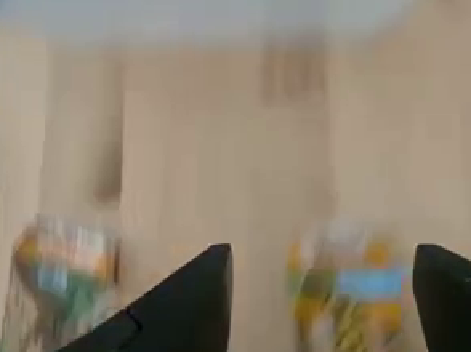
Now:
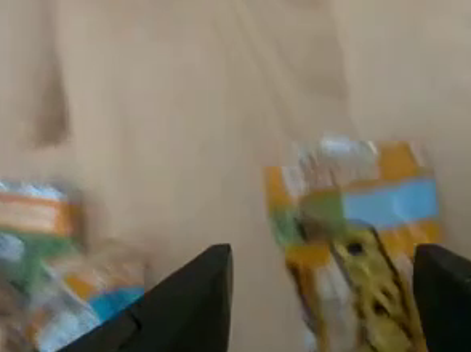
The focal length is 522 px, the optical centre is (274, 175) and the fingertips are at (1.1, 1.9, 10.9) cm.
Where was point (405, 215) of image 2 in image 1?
[379, 291]
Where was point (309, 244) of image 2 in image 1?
[311, 299]
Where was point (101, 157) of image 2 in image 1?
[146, 220]
